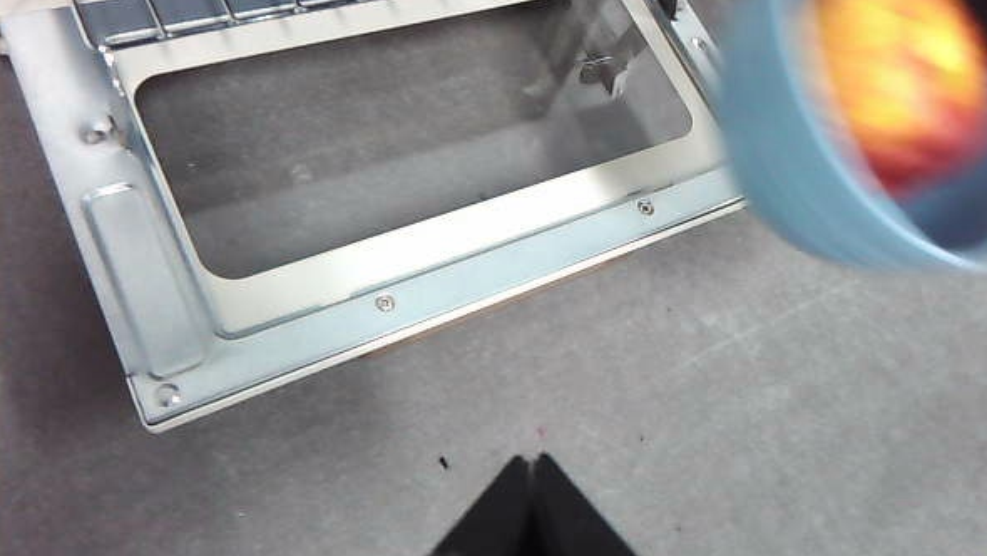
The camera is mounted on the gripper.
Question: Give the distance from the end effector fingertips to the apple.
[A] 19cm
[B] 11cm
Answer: A

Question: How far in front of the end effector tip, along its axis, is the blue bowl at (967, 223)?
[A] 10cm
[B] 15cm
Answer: B

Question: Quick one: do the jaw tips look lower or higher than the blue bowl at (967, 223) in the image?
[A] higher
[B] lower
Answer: B

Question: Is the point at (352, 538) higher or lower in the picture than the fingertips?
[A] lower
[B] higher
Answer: A

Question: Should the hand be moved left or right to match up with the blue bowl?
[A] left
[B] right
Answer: B

